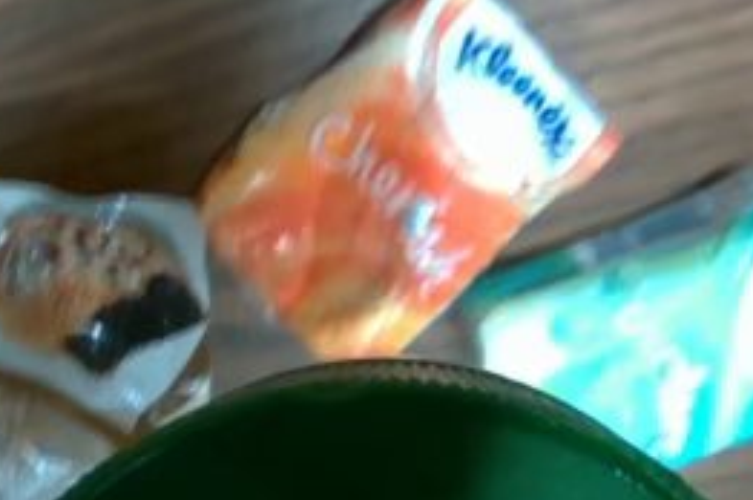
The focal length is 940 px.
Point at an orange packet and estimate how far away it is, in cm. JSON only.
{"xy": [386, 176], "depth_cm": 18.0}
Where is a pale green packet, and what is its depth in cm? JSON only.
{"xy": [665, 323], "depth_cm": 19.1}
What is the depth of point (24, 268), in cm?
18.9
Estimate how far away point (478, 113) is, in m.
0.175
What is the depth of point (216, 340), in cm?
21.9
